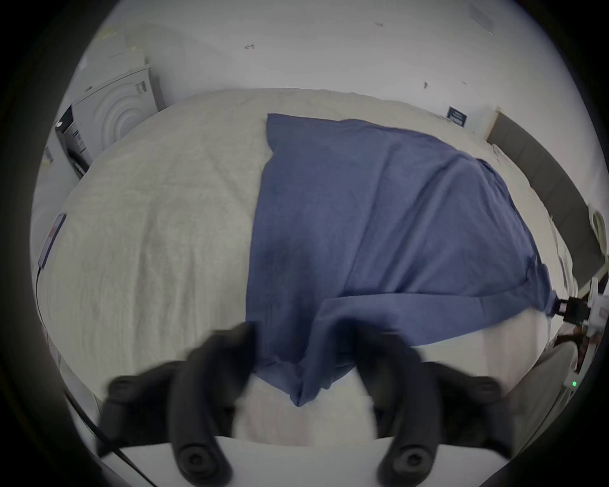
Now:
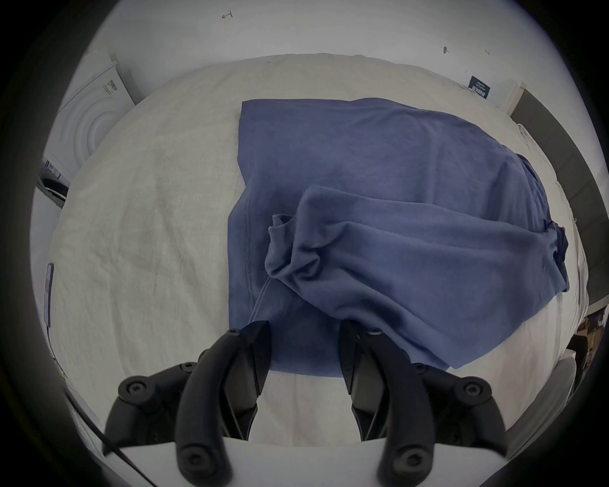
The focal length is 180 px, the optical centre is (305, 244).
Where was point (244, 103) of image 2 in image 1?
[268, 114]
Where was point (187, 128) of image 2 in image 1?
[226, 124]
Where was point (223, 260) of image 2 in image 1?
[258, 179]
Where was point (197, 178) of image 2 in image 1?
[240, 147]
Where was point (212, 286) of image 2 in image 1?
[250, 189]
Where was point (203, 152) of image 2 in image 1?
[242, 137]
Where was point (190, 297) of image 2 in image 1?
[231, 195]
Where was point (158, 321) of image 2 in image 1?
[199, 211]
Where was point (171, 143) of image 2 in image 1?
[214, 131]
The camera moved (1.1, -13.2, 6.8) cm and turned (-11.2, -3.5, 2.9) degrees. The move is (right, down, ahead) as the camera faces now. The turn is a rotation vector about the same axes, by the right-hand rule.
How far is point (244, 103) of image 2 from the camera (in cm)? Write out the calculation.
Same point in image 1: (268, 114)
Lens distortion: too large to triangulate
Depth by eye ≈ 21.0 cm
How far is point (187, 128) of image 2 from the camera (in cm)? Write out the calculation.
Same point in image 1: (226, 124)
Lens distortion: too large to triangulate
Depth by eye ≈ 19.7 cm
